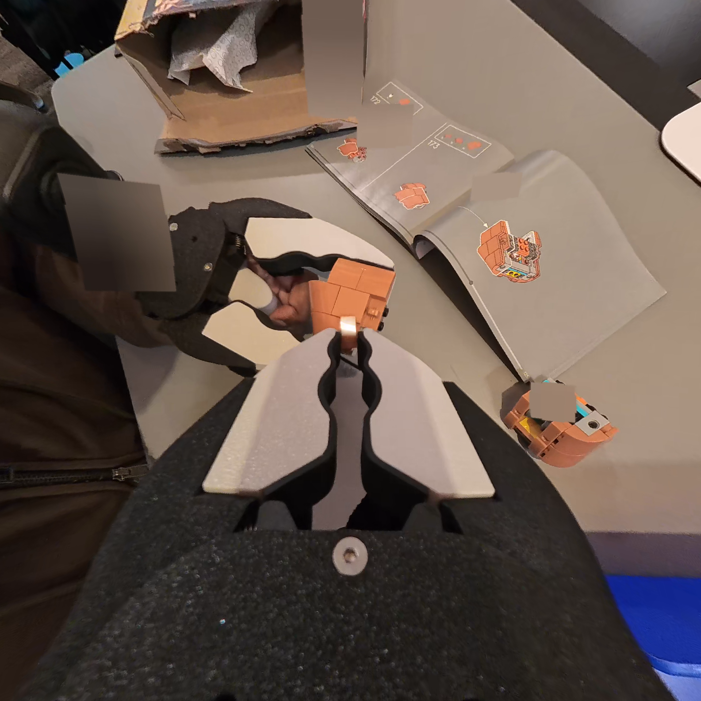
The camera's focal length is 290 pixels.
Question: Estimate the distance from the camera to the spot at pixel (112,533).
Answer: 2.2in.

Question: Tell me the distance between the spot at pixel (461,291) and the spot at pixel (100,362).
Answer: 14.3in.

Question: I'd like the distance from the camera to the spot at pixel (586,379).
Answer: 9.2in.

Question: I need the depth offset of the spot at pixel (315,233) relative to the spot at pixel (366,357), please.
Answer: 2.1in.

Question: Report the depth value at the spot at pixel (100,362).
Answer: 11.7in.

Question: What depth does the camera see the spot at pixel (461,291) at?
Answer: 10.5in.

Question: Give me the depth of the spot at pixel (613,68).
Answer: 11.5in.

